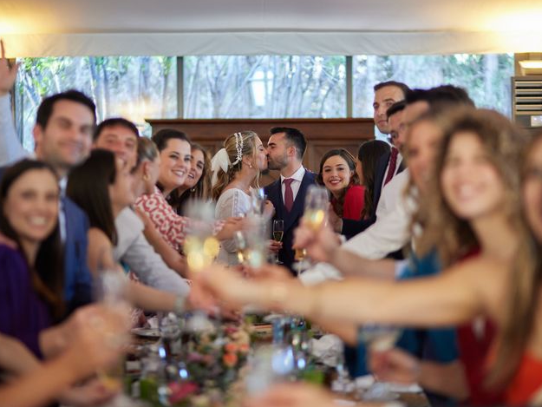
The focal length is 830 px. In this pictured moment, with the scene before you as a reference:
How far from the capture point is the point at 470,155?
1.85 m

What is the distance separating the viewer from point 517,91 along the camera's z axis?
976cm

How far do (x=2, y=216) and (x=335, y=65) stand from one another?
8394 millimetres

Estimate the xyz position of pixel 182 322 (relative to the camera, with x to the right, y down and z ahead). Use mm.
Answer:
(-302, 406, 2845)

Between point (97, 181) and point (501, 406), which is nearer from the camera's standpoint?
point (501, 406)

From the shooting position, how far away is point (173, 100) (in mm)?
10474

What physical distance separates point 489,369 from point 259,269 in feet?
2.13

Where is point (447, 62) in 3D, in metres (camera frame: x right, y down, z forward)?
(2.18, -1.74, 10.34)

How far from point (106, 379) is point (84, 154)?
1.37 meters

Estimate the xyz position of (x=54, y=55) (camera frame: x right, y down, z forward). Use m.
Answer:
(-2.55, -1.74, 9.78)

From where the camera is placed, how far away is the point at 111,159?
305 cm

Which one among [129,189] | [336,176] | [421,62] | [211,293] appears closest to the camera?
[211,293]

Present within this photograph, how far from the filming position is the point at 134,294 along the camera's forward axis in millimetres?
2982

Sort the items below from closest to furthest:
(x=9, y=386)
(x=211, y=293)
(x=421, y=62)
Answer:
1. (x=9, y=386)
2. (x=211, y=293)
3. (x=421, y=62)

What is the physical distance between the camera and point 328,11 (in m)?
8.91

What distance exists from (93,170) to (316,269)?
0.94 meters

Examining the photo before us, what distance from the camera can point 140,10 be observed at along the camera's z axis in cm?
887

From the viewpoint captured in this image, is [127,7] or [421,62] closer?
[127,7]

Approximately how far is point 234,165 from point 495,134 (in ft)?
13.4

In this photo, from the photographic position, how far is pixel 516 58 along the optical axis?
1028 cm

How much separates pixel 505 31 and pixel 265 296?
28.8 ft

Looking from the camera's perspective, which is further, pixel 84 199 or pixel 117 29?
pixel 117 29

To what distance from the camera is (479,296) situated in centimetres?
168
